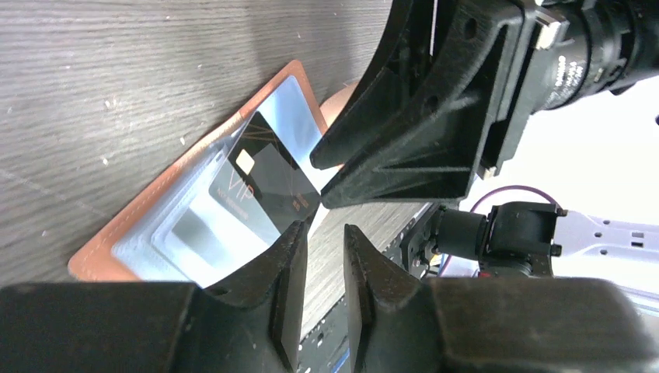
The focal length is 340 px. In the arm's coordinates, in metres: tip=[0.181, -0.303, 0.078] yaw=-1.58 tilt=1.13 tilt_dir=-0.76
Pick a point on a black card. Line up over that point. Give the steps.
Black card: at (262, 188)
Going straight down, the gripper lands at: (254, 215)
Offset right in the image ≈ 0.008 m
Offset up in the image ≈ 0.013 m
Image right, in the arm's axes = (cos(yaw), sin(yaw)) = (cos(-1.58), sin(-1.58)) = (-0.009, -1.000)
Image up, in the arm's axes = (-sin(yaw), cos(yaw)) = (1.000, -0.009)
Move = offset right × image right + offset up × image up = 0.008 × (-0.009, -1.000) + 0.013 × (1.000, -0.009) = (0.013, -0.008) m
Target = tip + move = (0.181, -0.303) + (0.013, -0.008) = (0.194, -0.311) m
Distance to move = √(0.013² + (-0.008)²) = 0.015 m
Lined up before moving (within 0.02 m)? 0.015 < 0.02, so yes
